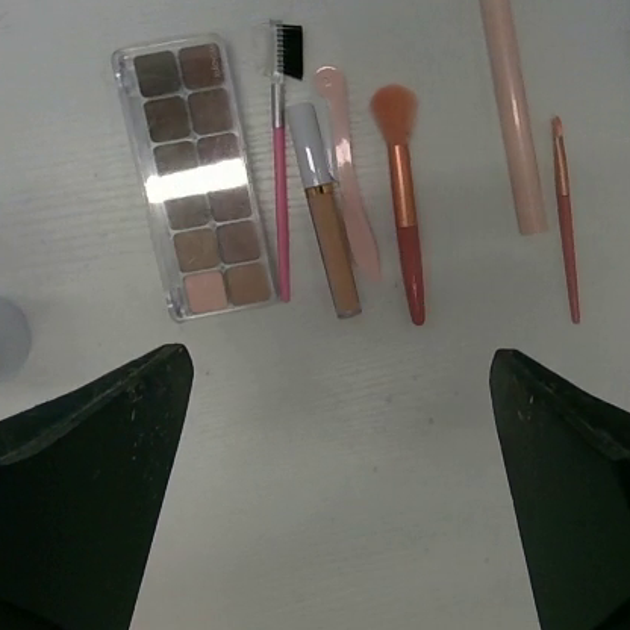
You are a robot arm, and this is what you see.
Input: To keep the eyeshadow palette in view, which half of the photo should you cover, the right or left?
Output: Right.
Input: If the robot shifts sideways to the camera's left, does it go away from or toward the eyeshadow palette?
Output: Toward.
